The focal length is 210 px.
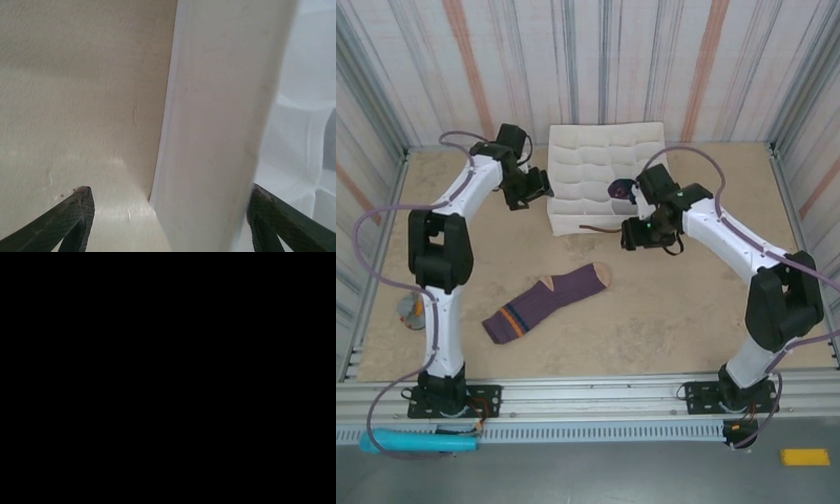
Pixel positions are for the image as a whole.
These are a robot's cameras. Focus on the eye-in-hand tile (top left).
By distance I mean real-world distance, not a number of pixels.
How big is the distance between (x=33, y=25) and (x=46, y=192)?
0.115m

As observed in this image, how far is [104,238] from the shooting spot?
18.0cm

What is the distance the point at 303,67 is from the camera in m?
0.202

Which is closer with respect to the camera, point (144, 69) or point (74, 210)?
point (74, 210)

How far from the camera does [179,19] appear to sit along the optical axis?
156 mm

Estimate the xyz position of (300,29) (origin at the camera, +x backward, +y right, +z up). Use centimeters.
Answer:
(-18.9, 12.6, 8.8)

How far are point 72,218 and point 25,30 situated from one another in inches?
4.52

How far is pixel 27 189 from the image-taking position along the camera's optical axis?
14.6 centimetres

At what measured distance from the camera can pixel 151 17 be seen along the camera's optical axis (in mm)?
149

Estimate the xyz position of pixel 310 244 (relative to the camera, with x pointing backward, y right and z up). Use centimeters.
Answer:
(-5.7, 4.1, -3.4)

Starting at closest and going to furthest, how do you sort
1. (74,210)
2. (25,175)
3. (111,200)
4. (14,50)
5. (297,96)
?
(74,210)
(14,50)
(25,175)
(111,200)
(297,96)

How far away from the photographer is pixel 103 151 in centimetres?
16.0

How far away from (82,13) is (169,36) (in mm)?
63

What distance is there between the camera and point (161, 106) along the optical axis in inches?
6.66

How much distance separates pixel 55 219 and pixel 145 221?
141 millimetres

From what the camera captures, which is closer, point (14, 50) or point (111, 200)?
point (14, 50)

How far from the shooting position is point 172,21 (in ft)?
0.510
